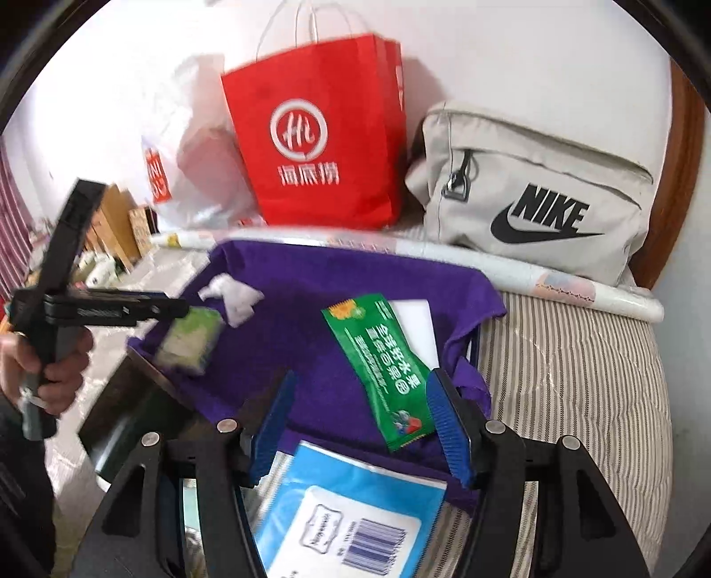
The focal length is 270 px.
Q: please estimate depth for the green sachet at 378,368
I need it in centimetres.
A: 19.5 centimetres
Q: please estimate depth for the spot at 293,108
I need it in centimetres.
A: 27.3 centimetres
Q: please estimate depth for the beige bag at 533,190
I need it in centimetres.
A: 23.5 centimetres
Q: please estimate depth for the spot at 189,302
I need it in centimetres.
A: 29.2 centimetres
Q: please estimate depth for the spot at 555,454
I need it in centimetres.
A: 6.0 centimetres
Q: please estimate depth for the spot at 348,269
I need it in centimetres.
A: 30.0 centimetres
